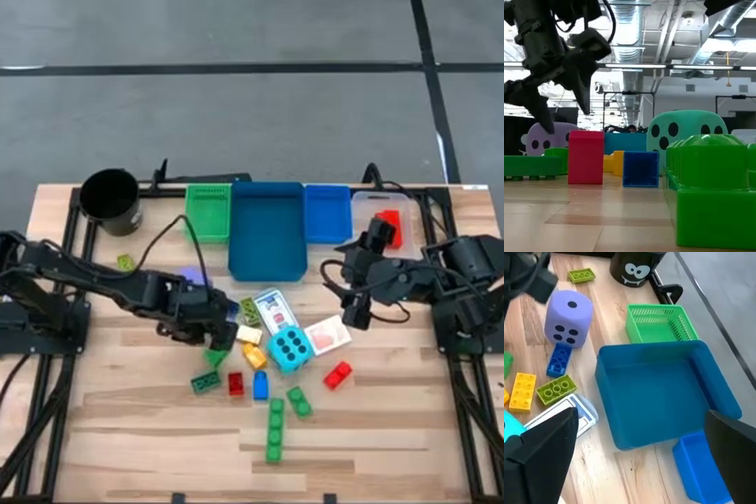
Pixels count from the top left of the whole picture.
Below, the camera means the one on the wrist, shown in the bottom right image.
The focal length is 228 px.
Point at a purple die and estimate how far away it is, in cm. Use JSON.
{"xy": [569, 316], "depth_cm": 39.6}
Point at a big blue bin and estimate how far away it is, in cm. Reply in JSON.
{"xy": [659, 395], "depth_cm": 48.0}
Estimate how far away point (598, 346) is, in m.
0.49
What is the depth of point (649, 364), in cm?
51.0
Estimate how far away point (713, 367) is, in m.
0.48
